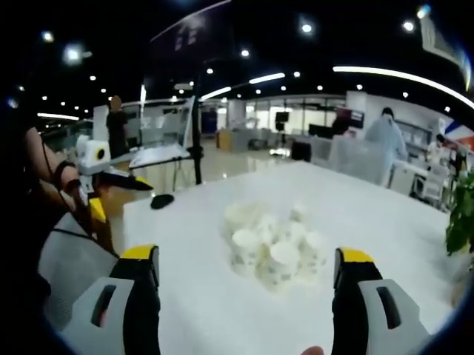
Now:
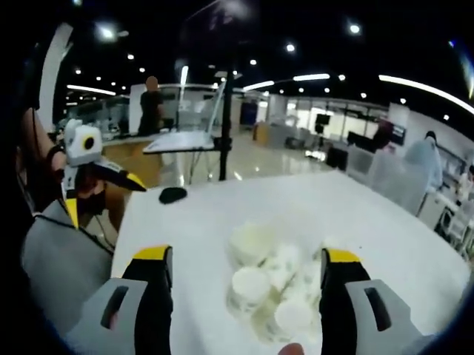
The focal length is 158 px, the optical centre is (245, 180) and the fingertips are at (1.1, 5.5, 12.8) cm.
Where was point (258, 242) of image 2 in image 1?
[246, 213]
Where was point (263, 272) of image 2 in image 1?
[254, 231]
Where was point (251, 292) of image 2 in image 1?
[249, 243]
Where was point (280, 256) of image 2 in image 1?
[263, 222]
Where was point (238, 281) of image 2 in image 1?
[238, 238]
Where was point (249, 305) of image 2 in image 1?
[250, 256]
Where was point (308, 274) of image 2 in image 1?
[287, 230]
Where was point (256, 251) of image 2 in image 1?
[246, 220]
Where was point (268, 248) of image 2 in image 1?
[254, 217]
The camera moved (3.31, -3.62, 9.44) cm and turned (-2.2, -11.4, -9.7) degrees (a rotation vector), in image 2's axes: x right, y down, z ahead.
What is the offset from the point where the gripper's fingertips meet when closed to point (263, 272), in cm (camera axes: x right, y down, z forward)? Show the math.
In image 1: (254, 231)
Lens distortion: too large to triangulate
Depth ≈ 19.2 cm
Right of the camera ≈ 2.5 cm
Down from the camera ≈ 12.9 cm
From the fingertips = (right, down, depth) - fingertips = (2.5, 12.9, 19.2) - (1.1, 5.5, 12.8) = (1.4, 7.4, 6.4) cm
Would the fingertips close on that exact spot? no
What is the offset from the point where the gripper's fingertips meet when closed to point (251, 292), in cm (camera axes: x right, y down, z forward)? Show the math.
In image 1: (249, 243)
Lens distortion: too large to triangulate
Depth ≈ 15.8 cm
Right of the camera ≈ 0.8 cm
Down from the camera ≈ 13.9 cm
From the fingertips = (right, down, depth) - fingertips = (0.8, 13.9, 15.8) - (1.1, 5.5, 12.8) = (-0.3, 8.4, 3.0) cm
Would the fingertips close on that exact spot? no
